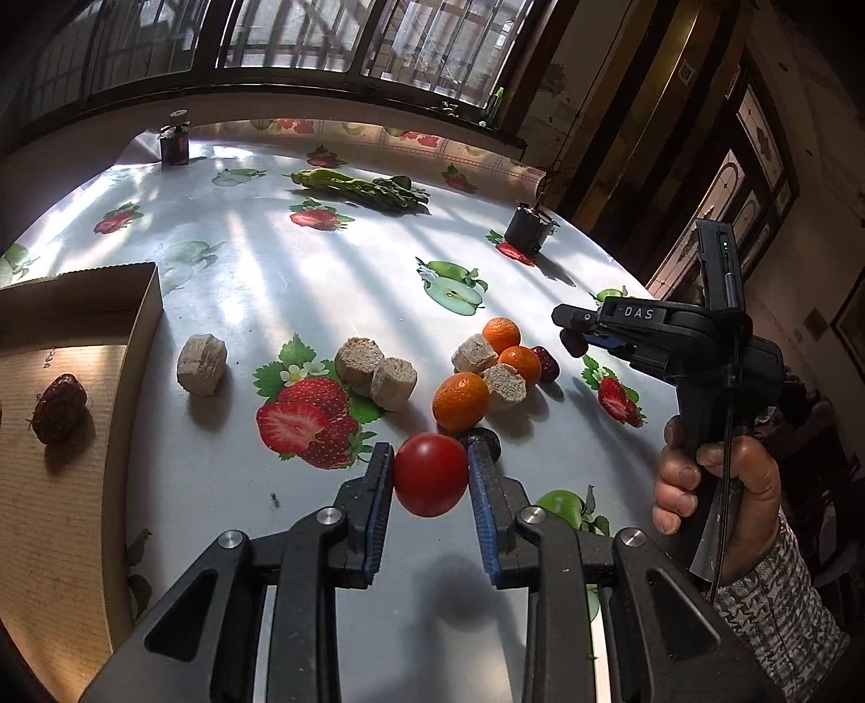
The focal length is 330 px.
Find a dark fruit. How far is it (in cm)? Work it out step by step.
Location: (546, 364)
Opposite edges: (542, 346), (551, 382)
Size in pixels = √((551 - 542)² + (382 - 346)²) = 37 px
True size ≈ 3.0 cm
Distance = focal length × true size / size in pixels = 330 × 3.0 / 37 = 26.8 cm
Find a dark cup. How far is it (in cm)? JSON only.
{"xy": [529, 226], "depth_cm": 42.6}
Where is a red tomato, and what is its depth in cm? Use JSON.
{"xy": [430, 475], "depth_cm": 11.0}
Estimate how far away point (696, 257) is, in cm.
207.6
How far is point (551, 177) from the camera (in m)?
1.31
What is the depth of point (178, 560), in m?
0.10
